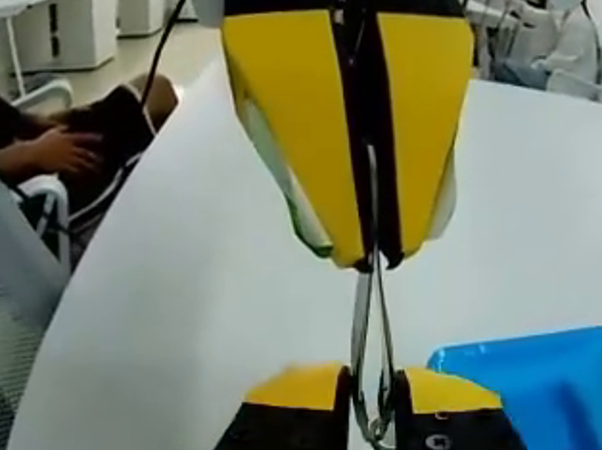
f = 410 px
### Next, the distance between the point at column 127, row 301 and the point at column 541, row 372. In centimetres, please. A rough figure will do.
Roughly 27 cm

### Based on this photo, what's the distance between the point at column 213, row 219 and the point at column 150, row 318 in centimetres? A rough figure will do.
Roughly 11 cm

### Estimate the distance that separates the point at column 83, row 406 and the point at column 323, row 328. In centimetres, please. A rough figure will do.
Roughly 16 cm

